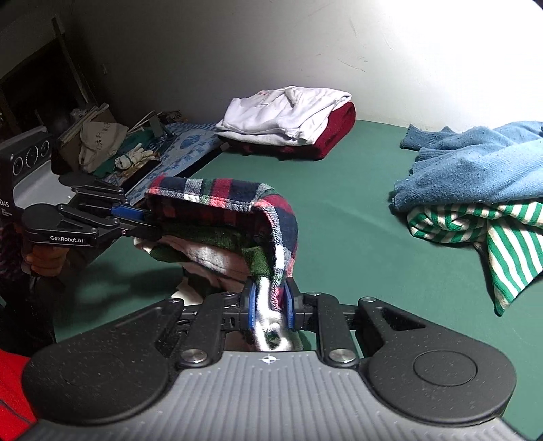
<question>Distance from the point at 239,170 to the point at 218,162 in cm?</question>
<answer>8.5 cm</answer>
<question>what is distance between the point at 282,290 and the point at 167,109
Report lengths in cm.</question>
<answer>125.8 cm</answer>
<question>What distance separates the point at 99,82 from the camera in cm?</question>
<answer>146.2 cm</answer>
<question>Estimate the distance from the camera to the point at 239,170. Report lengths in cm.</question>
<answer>50.7 cm</answer>
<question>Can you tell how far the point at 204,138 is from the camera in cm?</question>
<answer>74.0 cm</answer>
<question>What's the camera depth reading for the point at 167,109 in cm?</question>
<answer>110.0 cm</answer>
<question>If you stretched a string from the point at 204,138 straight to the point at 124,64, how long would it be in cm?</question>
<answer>95.7 cm</answer>
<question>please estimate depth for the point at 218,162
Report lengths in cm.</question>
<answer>56.5 cm</answer>
